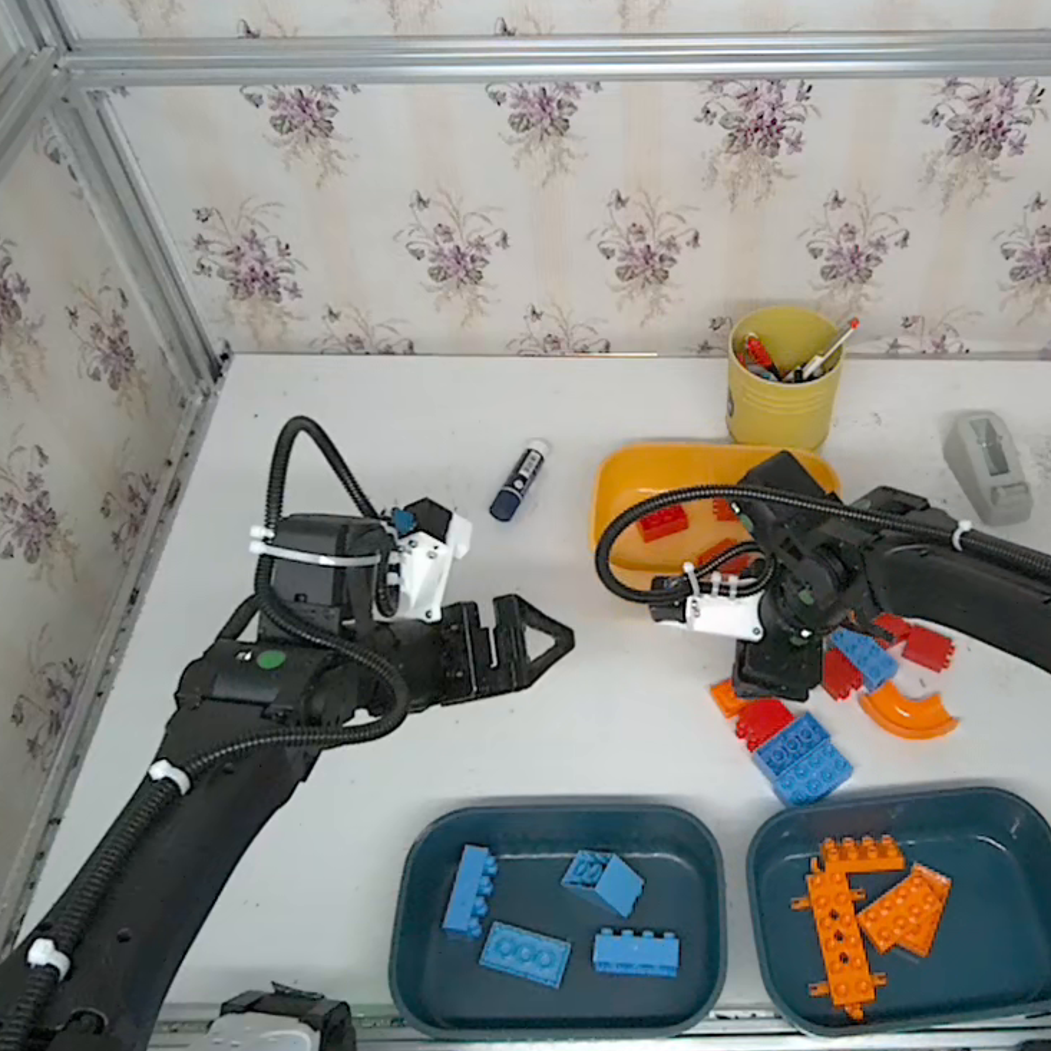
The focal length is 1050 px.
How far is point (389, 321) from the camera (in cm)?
123.2
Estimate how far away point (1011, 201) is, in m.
1.145
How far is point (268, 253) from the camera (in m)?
1.159
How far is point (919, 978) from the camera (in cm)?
80.1
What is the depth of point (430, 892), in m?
0.821
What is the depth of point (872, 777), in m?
0.913
